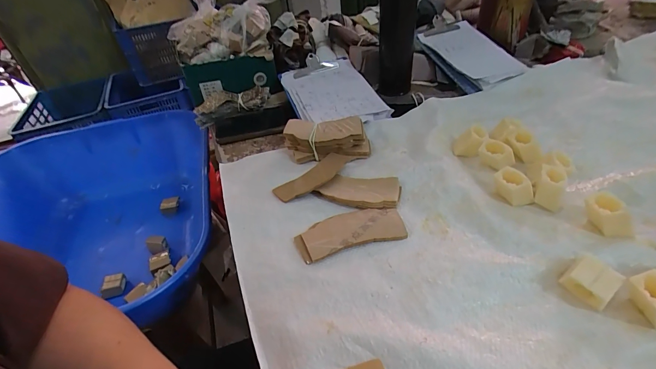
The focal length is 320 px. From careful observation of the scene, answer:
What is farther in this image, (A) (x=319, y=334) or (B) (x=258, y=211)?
(B) (x=258, y=211)

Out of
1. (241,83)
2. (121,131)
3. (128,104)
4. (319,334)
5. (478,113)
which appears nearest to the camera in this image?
(319,334)

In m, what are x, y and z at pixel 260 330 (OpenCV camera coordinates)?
(-0.061, 0.132, 0.289)

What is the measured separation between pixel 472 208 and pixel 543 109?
0.313 metres

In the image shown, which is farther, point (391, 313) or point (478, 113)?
point (478, 113)

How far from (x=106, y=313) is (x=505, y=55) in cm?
76.0

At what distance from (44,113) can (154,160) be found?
5.203ft

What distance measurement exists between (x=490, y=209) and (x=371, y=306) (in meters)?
0.182

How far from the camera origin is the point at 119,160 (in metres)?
0.847

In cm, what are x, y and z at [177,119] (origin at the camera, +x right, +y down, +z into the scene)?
(-38.0, -16.3, 80.4)

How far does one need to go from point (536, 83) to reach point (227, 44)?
1.961ft

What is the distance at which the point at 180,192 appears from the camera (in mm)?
872

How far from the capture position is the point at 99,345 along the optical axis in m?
0.227

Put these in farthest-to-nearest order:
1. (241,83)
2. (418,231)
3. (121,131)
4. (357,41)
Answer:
(121,131)
(357,41)
(241,83)
(418,231)

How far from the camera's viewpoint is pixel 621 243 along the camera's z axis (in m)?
0.322

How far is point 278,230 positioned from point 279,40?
0.415m

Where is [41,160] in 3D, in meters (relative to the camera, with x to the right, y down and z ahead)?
(-0.714, -0.059, 0.796)

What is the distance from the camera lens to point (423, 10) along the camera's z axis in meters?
0.812

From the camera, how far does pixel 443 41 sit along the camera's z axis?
716mm

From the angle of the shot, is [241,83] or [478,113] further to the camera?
[241,83]

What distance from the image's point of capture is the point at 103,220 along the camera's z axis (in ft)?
2.621

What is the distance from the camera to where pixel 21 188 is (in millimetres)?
782

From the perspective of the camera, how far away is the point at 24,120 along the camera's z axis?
65.54 inches
